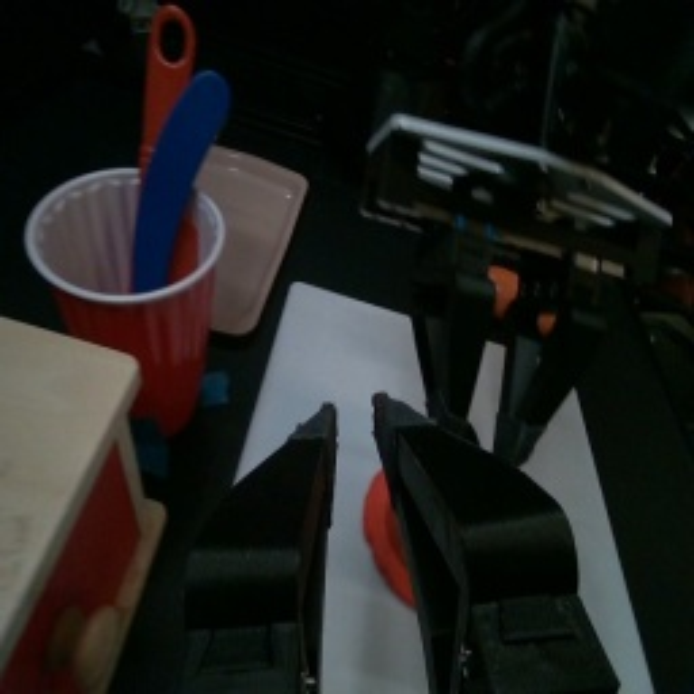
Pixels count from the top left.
Input: Tell which is farther away: the spot at 142,253 or the spot at 256,237. Use a full sentence.
Output: Of the spot at 142,253 and the spot at 256,237, the more remote from the camera is the spot at 256,237.
Input: Give me the range from the camera to the spot at 229,557. Use a full sentence.
Output: Looking through the camera, the spot at 229,557 is about 7.1 cm away.
Input: the depth at the spot at 662,638? Use a full sentence.
Output: From where the picture was taken, the spot at 662,638 is about 25.9 cm away.
Input: Which of the spot at 342,551 and the spot at 397,486 is the camera farther from? Use a full sentence.
Output: In terms of distance to the camera, between the spot at 342,551 and the spot at 397,486 the larger belongs to the spot at 342,551.
Input: Distance of the spot at 134,519 from the lens? Use a full sentence.
Output: Seen from the camera, the spot at 134,519 lies at a depth of 21.8 cm.
Input: Please determine how far apart the spot at 229,557 and the spot at 342,551 are. Use a full sentence.
Output: From the spot at 229,557 to the spot at 342,551 it is 19.6 cm.
